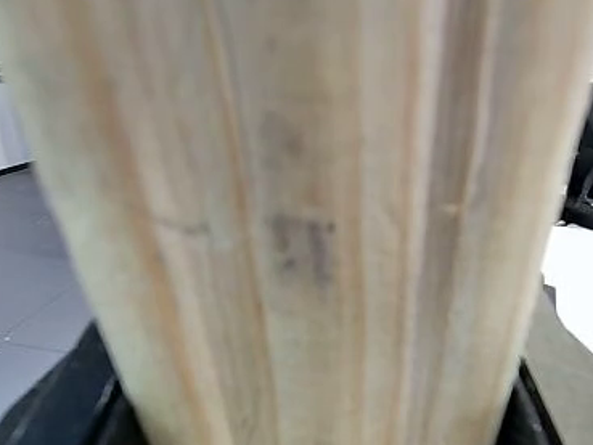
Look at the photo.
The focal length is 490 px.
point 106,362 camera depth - 6.4 cm
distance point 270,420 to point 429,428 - 2.0 cm
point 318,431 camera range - 6.0 cm
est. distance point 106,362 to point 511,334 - 5.1 cm
